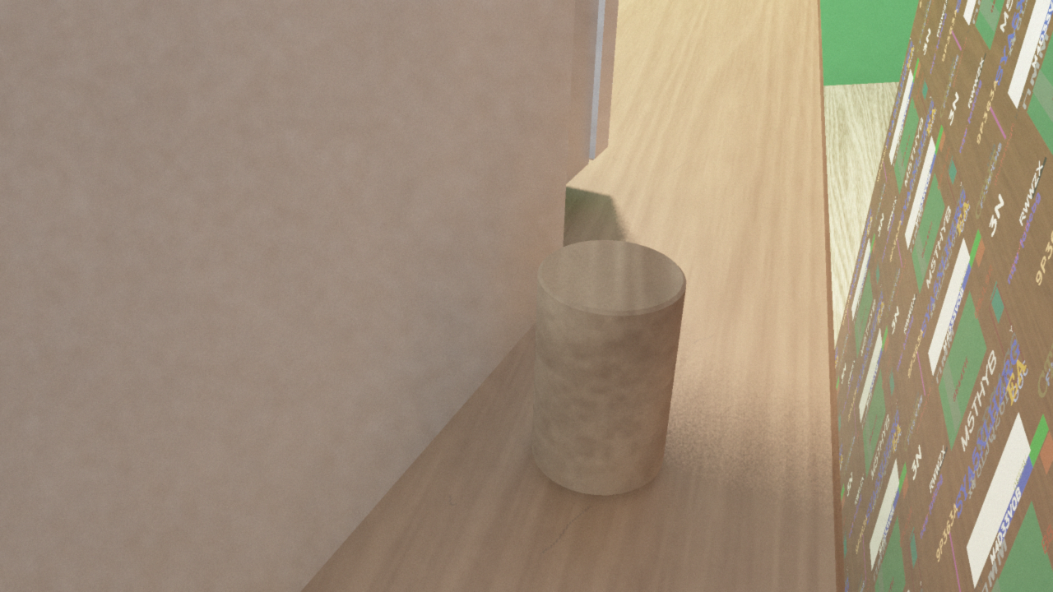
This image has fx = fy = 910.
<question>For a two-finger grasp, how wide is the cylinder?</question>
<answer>27 millimeters.</answer>
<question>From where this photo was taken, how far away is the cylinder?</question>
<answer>166 millimeters.</answer>
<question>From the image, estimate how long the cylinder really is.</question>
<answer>50 millimeters.</answer>
